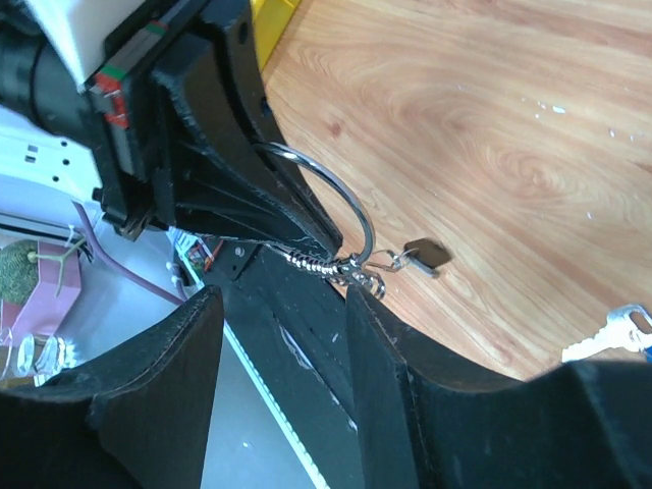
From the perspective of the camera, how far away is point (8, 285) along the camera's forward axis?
691mm

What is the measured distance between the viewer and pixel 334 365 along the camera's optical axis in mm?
383

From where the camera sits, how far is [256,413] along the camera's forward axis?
0.425m

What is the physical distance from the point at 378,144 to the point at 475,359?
0.663 feet

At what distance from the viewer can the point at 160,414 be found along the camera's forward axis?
0.076m

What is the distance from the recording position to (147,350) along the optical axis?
0.286 feet

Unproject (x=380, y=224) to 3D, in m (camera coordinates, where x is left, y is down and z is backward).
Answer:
(-0.046, -0.017, -0.388)

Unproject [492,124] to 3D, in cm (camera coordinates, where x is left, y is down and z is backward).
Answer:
(-12.5, -9.1, -34.4)

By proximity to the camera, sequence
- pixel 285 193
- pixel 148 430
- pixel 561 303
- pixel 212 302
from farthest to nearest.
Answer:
pixel 561 303 > pixel 285 193 > pixel 212 302 > pixel 148 430

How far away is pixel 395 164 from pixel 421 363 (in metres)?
0.324

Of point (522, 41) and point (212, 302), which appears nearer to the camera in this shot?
point (212, 302)

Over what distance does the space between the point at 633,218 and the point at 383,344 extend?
0.255m

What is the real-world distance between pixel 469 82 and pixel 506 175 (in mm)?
89

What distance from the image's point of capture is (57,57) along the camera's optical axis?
14.9 centimetres

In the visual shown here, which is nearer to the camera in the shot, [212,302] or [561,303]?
[212,302]

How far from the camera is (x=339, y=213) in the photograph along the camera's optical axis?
0.418 meters

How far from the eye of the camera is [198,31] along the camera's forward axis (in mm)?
143
